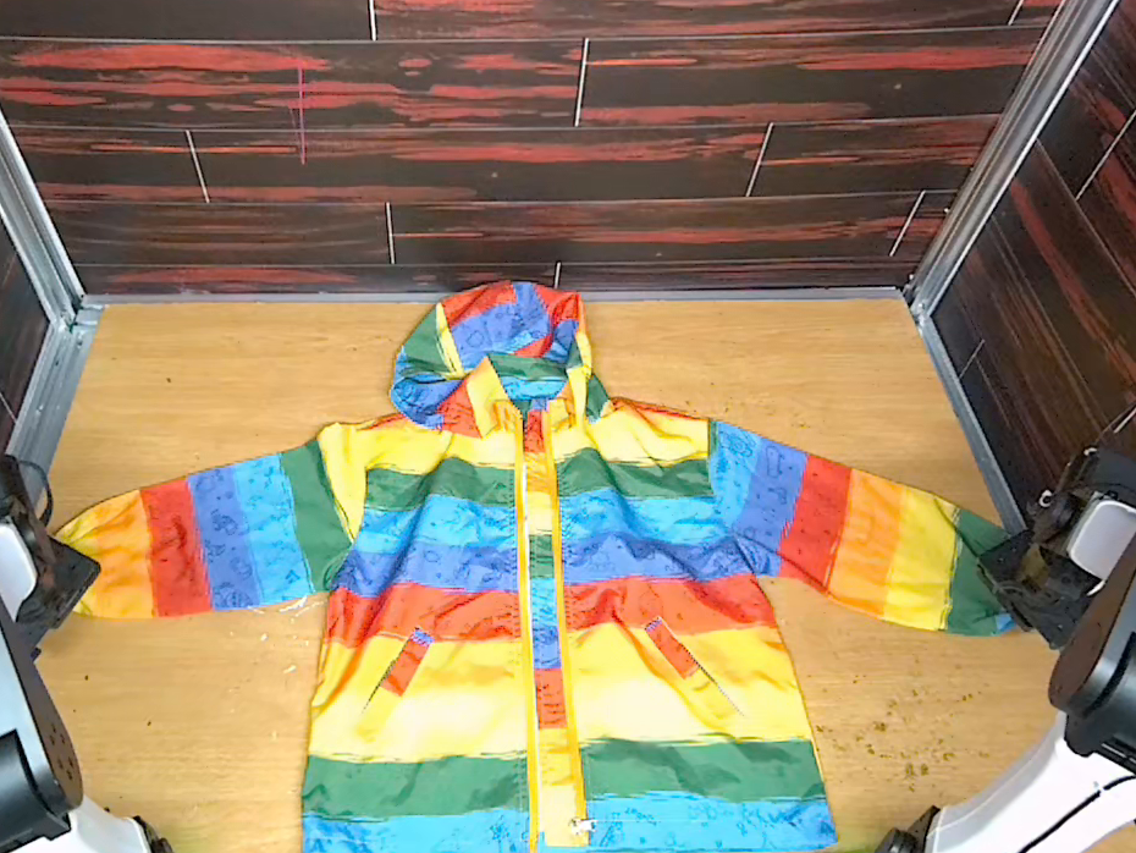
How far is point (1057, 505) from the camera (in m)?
0.722
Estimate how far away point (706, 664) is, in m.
0.903
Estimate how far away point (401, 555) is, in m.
0.964
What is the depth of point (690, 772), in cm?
83.7
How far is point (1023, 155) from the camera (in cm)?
105.1
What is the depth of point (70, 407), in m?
1.124
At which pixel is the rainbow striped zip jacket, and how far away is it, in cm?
(535, 603), 94.4 cm
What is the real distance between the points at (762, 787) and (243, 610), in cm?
53.7
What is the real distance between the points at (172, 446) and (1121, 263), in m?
1.043
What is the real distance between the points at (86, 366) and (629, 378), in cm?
70.5
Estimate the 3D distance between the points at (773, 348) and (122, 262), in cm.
87.4
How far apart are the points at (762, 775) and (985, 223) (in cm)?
74.6
